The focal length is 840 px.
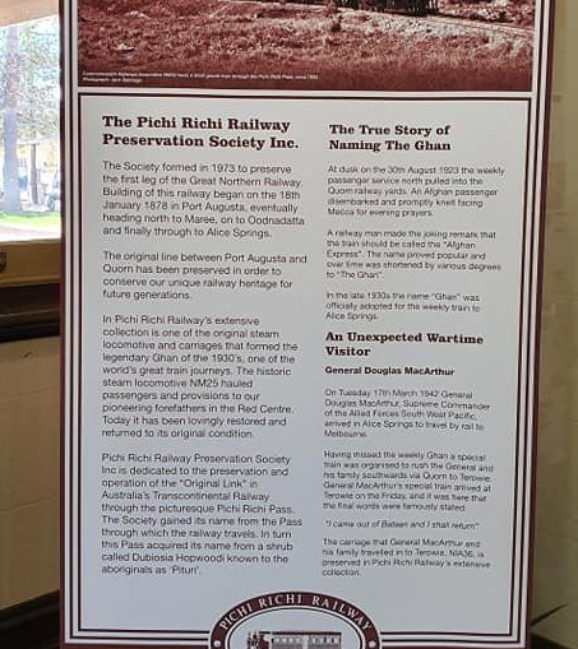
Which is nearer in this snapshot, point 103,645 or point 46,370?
point 103,645

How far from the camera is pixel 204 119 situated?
4.53 ft

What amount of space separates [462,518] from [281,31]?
2.89 ft

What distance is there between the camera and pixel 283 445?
146 centimetres

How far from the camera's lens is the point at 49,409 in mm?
2164

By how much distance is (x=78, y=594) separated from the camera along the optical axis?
150 cm

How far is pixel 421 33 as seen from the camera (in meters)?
1.34

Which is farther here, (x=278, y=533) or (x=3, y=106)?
(x=3, y=106)

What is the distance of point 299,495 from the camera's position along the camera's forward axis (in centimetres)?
147

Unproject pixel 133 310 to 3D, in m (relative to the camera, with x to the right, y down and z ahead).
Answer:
(-0.26, -0.02, 1.43)

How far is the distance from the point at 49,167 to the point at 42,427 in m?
0.67

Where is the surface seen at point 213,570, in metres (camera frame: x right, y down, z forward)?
(-0.13, 0.42, 1.49)

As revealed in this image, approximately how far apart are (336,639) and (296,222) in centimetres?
73

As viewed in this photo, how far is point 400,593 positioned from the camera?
1484 mm

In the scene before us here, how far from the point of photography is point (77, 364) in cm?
145

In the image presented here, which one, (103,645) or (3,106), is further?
(3,106)

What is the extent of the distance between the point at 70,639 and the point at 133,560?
178 millimetres

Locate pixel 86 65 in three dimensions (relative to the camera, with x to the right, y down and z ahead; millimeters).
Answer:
(-336, -429, 1377)

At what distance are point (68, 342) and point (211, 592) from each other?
499mm

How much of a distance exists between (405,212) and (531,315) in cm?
28

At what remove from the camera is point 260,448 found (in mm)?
1460
